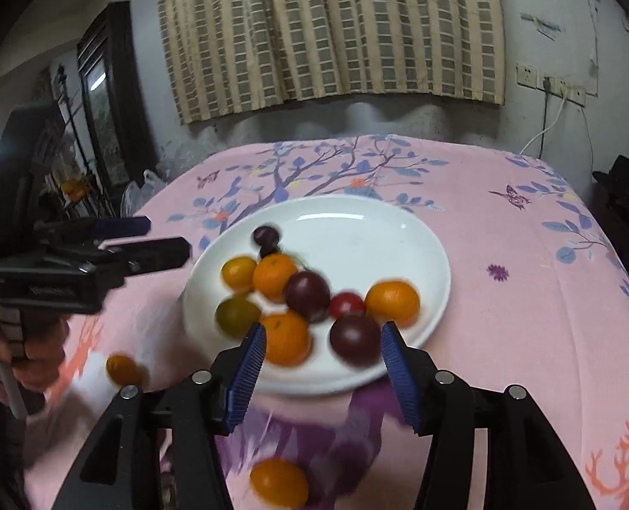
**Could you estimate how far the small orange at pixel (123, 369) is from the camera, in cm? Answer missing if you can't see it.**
about 18.0cm

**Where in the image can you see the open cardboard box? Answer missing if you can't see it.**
missing

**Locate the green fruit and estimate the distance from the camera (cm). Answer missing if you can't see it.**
(237, 315), 19.9cm

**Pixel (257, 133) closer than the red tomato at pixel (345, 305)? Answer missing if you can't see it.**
no

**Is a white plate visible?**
yes

